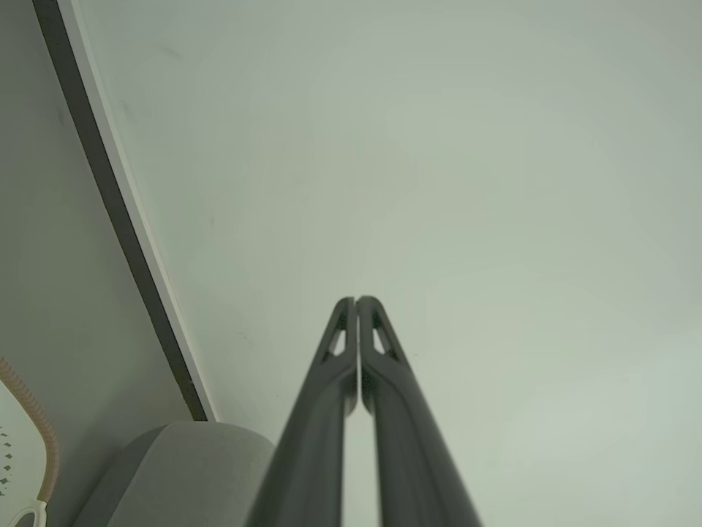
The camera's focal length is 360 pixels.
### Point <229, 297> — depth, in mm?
Somewhere near 743 mm.

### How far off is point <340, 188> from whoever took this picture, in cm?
Roughly 62.3 cm.

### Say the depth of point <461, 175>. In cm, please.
Somewhere near 60.3 cm.

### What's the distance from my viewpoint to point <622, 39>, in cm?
49.7 cm, roughly.

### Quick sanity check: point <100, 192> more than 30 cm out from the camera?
Yes.

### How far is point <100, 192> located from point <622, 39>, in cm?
approx 87.4 cm

